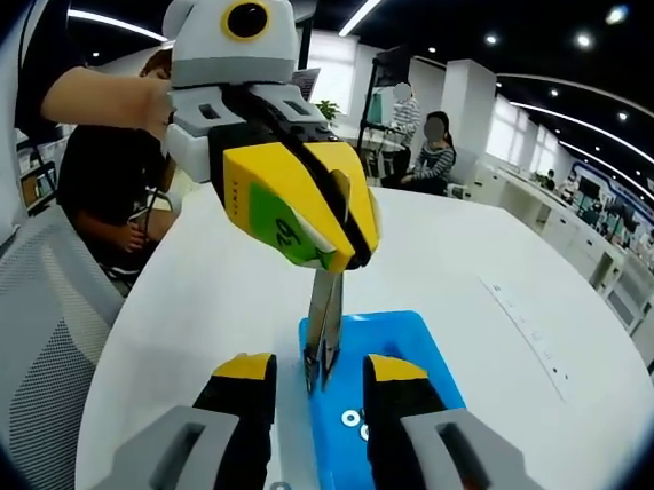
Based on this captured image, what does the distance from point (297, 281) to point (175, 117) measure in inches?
10.44

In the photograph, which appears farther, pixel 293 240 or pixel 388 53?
pixel 388 53

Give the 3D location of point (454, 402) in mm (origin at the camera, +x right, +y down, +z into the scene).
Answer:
(104, 127, 146)

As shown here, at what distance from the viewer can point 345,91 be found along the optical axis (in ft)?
12.149

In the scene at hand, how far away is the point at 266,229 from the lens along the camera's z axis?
7.1cm

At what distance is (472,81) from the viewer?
9.247ft

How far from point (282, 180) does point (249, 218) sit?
0.70 inches

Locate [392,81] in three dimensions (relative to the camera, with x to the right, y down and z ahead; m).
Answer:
(0.483, -1.194, 1.437)

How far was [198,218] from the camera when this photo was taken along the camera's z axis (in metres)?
0.426

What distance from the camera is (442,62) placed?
3274 mm

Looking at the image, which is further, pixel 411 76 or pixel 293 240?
pixel 411 76

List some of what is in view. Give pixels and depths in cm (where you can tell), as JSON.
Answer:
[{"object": "grey mesh chair", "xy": [23, 346]}, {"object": "tweezers", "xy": [323, 323], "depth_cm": 9.6}, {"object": "container", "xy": [412, 338], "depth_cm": 21.8}]

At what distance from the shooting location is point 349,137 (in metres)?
1.954

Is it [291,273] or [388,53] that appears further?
[388,53]

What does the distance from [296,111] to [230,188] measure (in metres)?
0.061

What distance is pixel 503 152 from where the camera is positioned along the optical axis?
3.978 meters

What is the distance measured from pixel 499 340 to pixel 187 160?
387 millimetres

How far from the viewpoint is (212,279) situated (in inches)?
11.58
